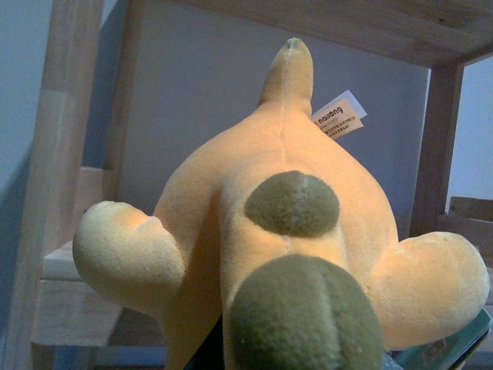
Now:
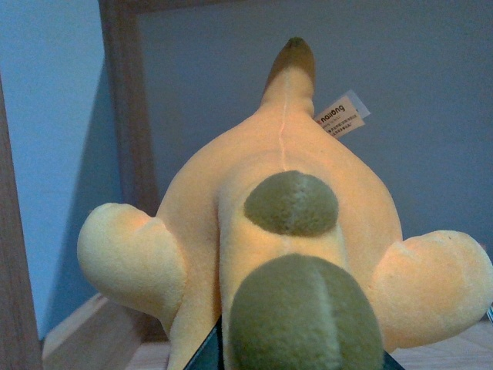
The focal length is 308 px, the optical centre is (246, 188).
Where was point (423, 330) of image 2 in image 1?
moved
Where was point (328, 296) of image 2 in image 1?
on the gripper
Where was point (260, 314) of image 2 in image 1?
on the gripper
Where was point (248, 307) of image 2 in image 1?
on the gripper
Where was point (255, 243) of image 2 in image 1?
moved
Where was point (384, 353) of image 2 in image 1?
on the gripper
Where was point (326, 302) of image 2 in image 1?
on the gripper
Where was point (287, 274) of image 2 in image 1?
on the gripper
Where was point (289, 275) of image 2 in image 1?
on the gripper
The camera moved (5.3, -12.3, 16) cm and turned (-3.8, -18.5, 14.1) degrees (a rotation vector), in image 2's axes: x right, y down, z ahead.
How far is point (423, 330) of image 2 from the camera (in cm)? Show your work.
In image 1: it moved, so can't triangulate
Depth by eye ≈ 10.8 cm
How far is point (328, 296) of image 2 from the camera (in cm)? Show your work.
In image 1: it moves with the camera, so can't triangulate
Depth by eye ≈ 5.3 cm
